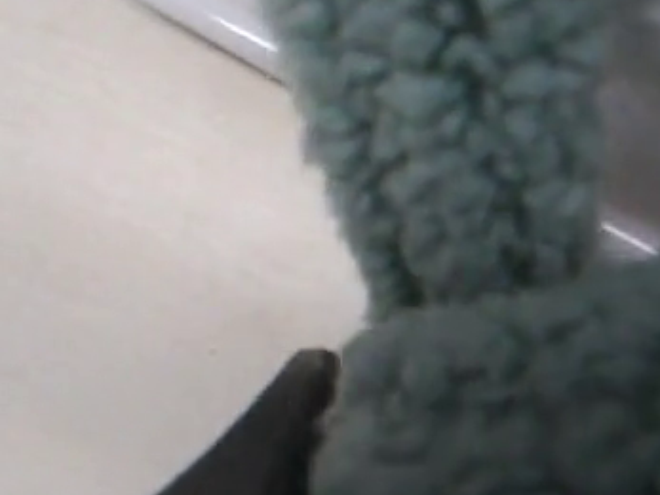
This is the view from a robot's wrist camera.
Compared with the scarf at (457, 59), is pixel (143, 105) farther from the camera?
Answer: yes
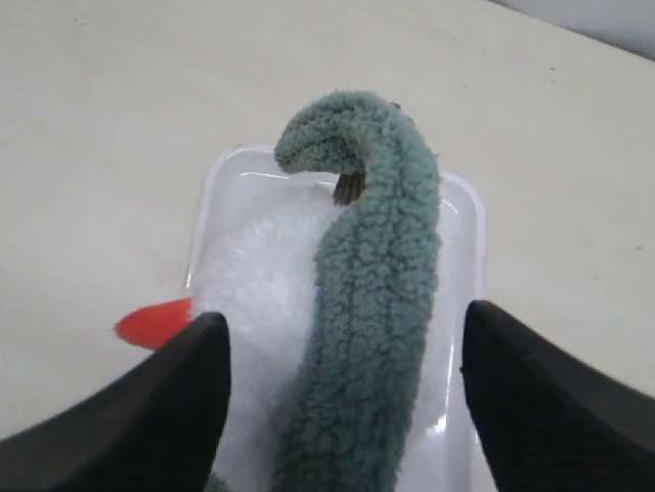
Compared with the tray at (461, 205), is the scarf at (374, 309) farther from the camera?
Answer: no
